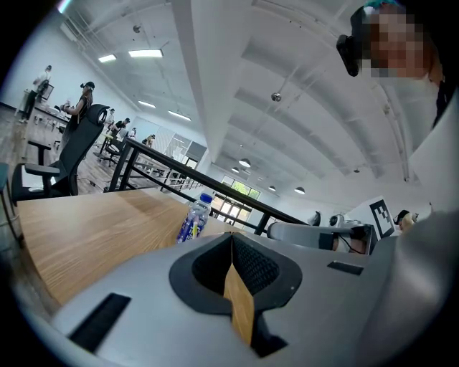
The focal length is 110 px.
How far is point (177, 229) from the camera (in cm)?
42.8
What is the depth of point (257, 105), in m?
3.103
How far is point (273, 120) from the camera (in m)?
3.328
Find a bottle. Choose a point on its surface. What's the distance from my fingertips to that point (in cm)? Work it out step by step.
Where the fingertips would meet: pixel (237, 230), depth ~ 11.0 cm
Bottle: pixel (196, 218), depth ~ 31.5 cm
Forward = object depth - fingertip depth = 31.5 - 11.0 = 20.5 cm
Right of the fingertips ~ -11.1 cm
Down from the fingertips ~ 6.2 cm
Total distance = sqrt(forward**2 + right**2 + down**2) = sqrt(20.5**2 + (-11.1)**2 + 6.2**2) = 24.1 cm
